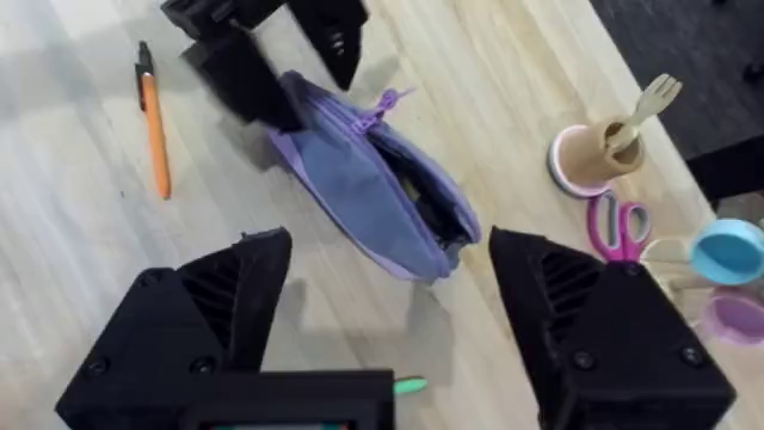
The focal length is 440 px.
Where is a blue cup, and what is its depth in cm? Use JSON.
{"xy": [722, 250], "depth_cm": 39.9}
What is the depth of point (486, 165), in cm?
46.1
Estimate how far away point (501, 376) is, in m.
0.419
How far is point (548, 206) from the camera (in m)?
0.468
